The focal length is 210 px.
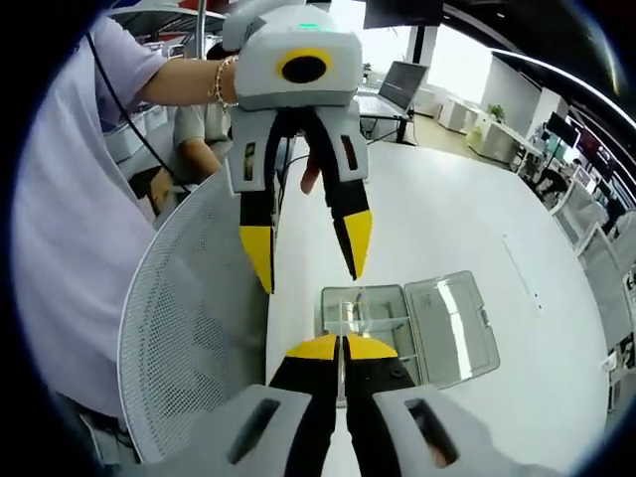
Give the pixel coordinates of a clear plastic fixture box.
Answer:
[383, 310]

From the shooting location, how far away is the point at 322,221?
430 mm

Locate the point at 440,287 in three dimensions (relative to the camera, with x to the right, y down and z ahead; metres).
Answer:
(0.162, 0.070, 0.285)

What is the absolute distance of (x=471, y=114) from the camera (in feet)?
10.31

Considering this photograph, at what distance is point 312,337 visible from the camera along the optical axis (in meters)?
0.28

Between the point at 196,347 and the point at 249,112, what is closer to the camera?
the point at 249,112

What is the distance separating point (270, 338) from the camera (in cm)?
26.9

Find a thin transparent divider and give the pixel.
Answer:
[346, 320]

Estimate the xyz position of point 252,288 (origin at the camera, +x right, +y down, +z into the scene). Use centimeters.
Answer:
(-13.3, 7.7, 32.0)

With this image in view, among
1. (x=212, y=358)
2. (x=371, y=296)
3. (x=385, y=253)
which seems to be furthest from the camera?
(x=385, y=253)

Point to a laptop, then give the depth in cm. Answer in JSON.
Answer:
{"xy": [397, 90], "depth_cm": 72.4}

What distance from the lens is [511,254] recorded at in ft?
1.37

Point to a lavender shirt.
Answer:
(60, 249)

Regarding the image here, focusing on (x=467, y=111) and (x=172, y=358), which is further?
(x=467, y=111)

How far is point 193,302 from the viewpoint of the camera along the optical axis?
211 mm

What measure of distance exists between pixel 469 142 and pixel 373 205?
4.19 meters

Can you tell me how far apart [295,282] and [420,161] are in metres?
0.62

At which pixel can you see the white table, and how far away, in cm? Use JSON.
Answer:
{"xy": [447, 209], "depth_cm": 50.2}

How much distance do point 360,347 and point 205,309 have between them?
22.7cm

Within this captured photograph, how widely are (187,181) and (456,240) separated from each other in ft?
3.64

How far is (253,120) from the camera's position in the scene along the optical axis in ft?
0.38

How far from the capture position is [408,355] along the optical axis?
0.747ft
